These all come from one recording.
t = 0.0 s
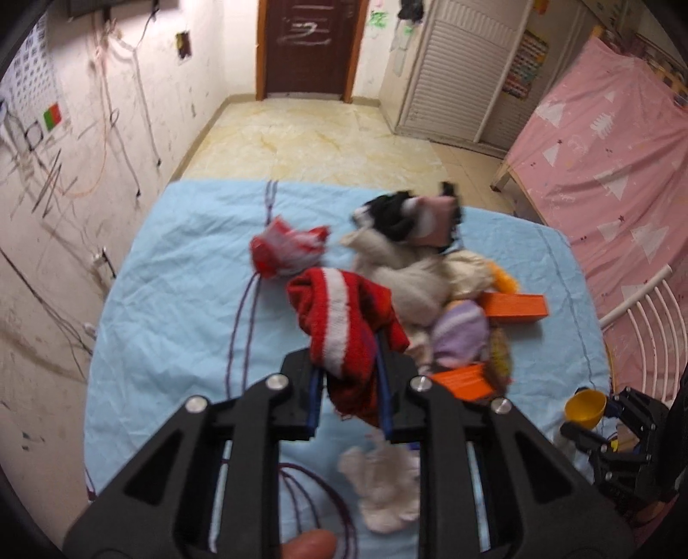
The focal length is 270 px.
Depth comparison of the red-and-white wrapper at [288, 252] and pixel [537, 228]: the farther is pixel [537, 228].
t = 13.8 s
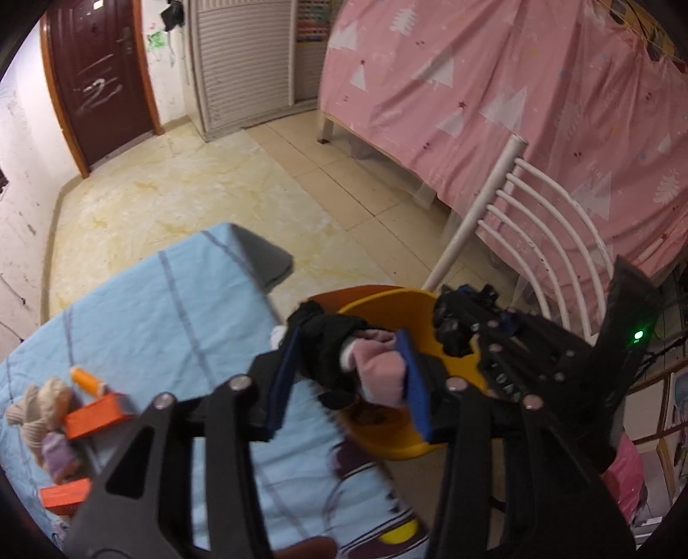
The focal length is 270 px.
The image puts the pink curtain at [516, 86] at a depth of 0.696 m.
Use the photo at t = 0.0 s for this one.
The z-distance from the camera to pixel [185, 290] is 0.192 m.
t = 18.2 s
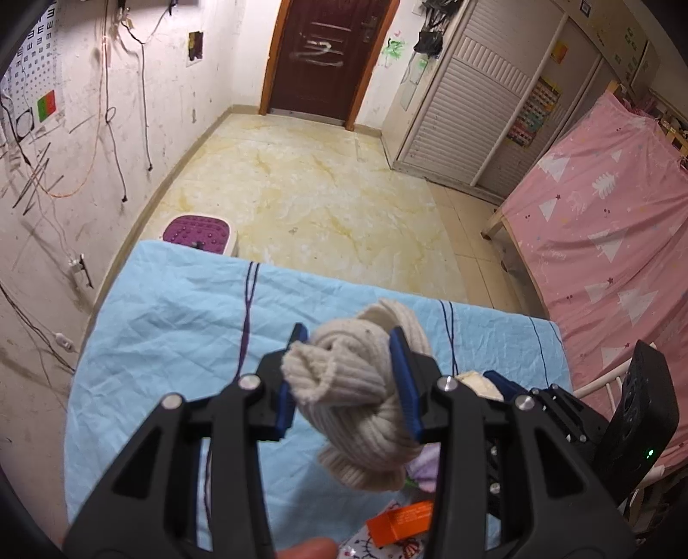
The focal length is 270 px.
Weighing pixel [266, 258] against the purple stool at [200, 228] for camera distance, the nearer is the purple stool at [200, 228].
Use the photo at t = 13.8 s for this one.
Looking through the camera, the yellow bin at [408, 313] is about 0.415 m away.
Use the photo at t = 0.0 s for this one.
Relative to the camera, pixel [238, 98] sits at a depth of 1.953 m.
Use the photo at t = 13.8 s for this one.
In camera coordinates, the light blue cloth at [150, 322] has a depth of 0.198 m.
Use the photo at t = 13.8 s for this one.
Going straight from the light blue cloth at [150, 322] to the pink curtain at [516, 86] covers 1.265 m.
